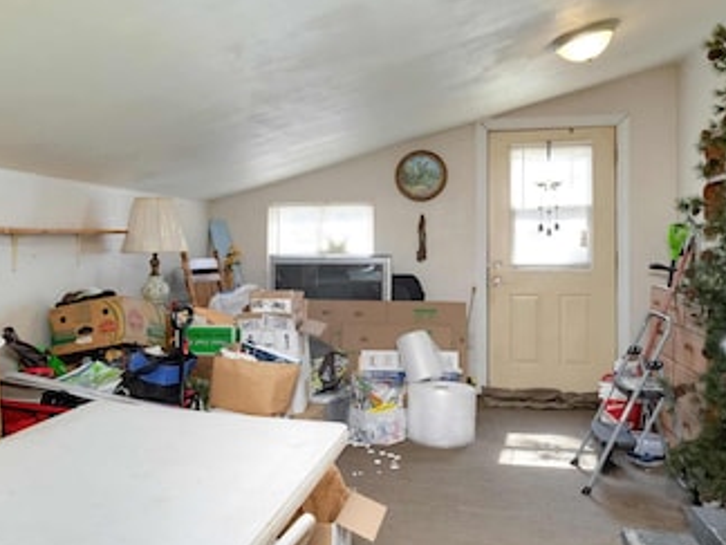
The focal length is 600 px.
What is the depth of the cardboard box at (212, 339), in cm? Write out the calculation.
Opposite edges: (186, 338), (239, 341)
Real size ≈ 25.7 cm
Size in pixels = √((239 − 186)² + (341 − 338)²) = 53 px
Depth = focal length × real size / size in pixels = 600 × 25.7 / 53 = 290.9 cm
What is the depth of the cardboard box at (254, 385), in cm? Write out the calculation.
Opposite edges: (210, 381), (295, 392)
Real size ≈ 35.2 cm
Size in pixels = √((295 − 210)² + (392 − 381)²) = 86 px
Depth = focal length × real size / size in pixels = 600 × 35.2 / 86 = 245.6 cm
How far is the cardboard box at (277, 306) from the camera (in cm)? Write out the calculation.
Opposite edges: (250, 297), (307, 309)
Real size ≈ 36.2 cm
Size in pixels = √((307 − 250)² + (309 − 297)²) = 58 px
Depth = focal length × real size / size in pixels = 600 × 36.2 / 58 = 374.5 cm
